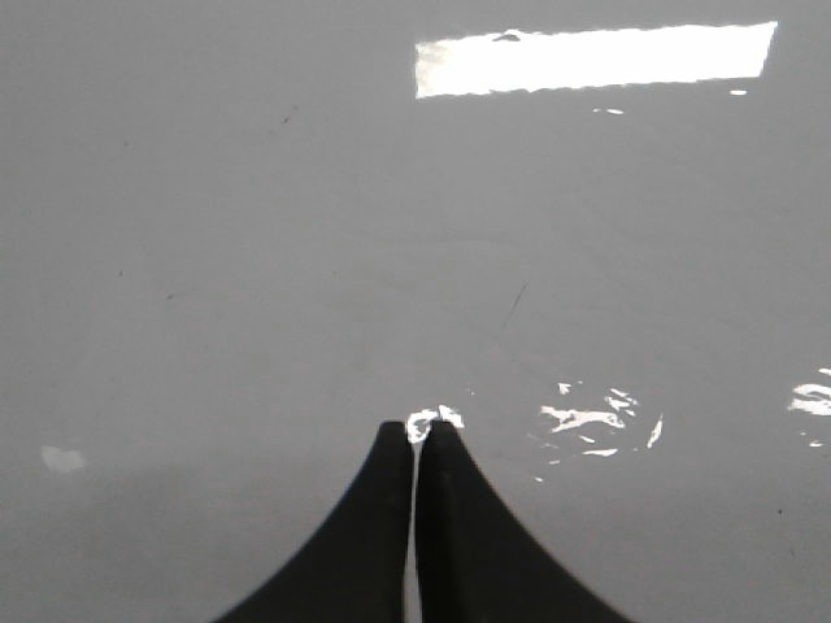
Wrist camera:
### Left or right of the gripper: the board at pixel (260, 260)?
Looks like left.

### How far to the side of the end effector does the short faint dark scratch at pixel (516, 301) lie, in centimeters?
Just about 3.7cm right.

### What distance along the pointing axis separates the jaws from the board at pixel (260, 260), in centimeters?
Around 11.8cm to go.

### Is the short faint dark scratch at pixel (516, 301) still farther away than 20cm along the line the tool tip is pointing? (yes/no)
no

